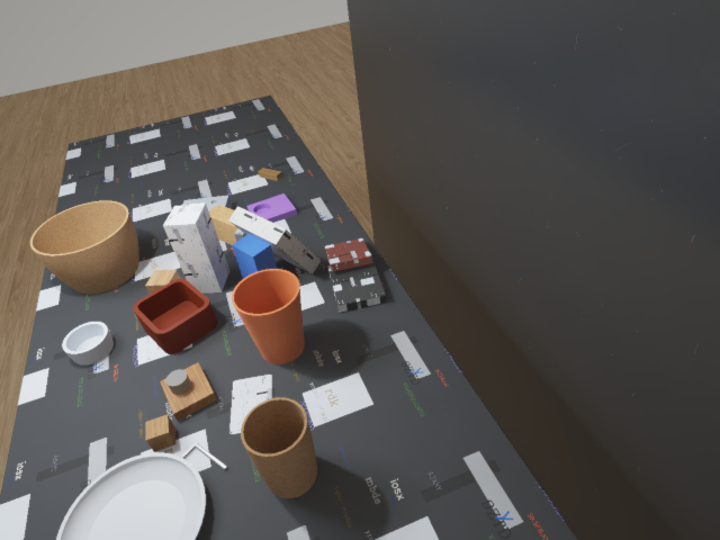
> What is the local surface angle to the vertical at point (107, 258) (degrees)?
7
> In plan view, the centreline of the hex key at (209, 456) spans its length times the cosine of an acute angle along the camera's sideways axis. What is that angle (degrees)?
37
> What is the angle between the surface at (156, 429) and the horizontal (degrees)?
1
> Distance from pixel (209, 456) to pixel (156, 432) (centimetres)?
7.3
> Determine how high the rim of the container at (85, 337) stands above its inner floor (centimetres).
2.5
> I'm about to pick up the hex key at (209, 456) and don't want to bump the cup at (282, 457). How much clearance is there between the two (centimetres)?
5.0
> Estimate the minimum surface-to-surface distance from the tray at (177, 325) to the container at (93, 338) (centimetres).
4.5
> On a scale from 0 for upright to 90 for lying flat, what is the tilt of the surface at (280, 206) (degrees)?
90
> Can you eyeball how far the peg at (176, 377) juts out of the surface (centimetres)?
1.9
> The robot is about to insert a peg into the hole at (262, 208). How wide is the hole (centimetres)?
3.6
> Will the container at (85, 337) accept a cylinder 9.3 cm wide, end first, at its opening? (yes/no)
no
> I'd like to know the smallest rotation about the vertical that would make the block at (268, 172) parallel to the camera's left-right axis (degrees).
31
